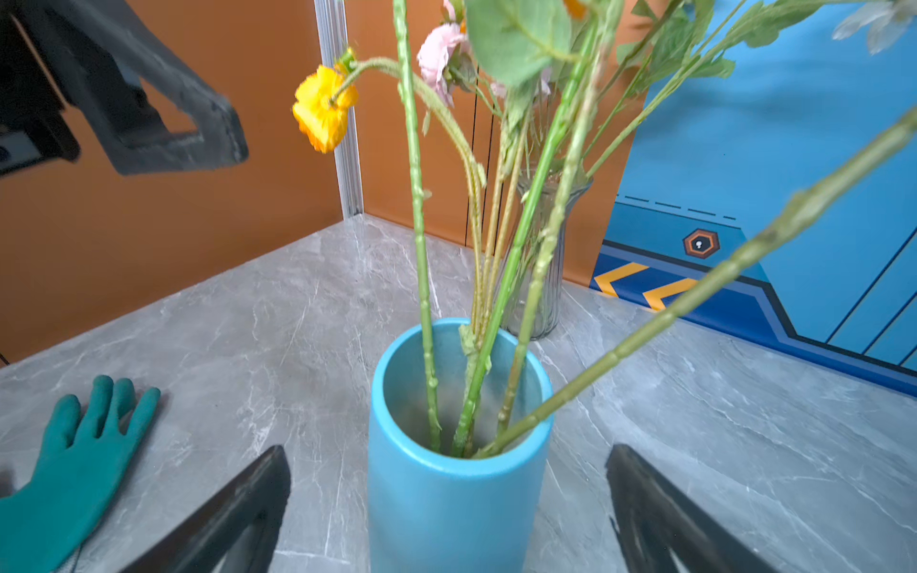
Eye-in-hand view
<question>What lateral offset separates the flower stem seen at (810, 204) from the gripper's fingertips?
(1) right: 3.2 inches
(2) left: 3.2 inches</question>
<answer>(1)</answer>
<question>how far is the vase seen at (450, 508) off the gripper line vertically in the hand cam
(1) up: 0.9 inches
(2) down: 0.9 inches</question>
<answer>(2)</answer>
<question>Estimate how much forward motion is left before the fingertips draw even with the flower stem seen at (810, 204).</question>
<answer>0.3 inches.</answer>
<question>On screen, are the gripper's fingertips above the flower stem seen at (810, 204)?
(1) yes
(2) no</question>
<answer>(2)</answer>
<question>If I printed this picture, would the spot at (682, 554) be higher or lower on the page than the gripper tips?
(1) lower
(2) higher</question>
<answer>(1)</answer>
